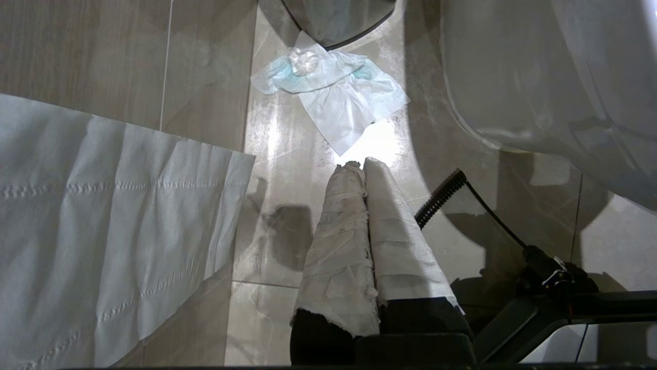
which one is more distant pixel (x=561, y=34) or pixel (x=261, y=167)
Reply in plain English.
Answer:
Pixel (x=261, y=167).
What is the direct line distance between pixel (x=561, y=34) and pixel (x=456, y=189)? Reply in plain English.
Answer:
approx 13.8 inches
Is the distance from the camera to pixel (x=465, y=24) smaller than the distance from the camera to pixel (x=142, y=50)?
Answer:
No
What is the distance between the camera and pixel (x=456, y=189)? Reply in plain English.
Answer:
22.9 inches, roughly.
